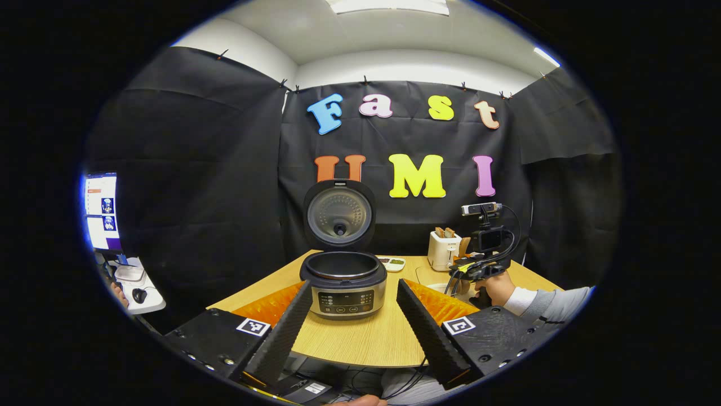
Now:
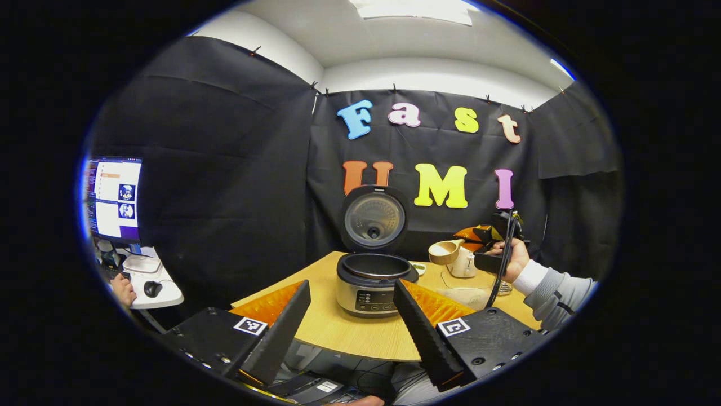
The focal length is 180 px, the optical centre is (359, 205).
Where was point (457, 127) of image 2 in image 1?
[431, 115]
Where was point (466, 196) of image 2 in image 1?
[444, 185]
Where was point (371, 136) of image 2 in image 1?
[342, 129]
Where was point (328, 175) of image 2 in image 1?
[300, 173]
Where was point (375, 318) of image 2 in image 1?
[344, 321]
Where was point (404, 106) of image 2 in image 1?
[375, 98]
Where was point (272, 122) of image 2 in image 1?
[241, 123]
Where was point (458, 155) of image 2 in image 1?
[433, 144]
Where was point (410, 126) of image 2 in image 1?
[381, 116]
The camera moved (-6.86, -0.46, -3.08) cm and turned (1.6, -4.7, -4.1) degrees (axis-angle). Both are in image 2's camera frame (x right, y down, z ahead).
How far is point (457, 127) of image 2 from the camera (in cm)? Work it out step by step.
In image 1: (431, 115)
Lens distortion: too large to triangulate
Estimated depth ≈ 104.0 cm
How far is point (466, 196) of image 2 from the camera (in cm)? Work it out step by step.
In image 1: (444, 185)
Lens distortion: too large to triangulate
Estimated depth ≈ 100.4 cm
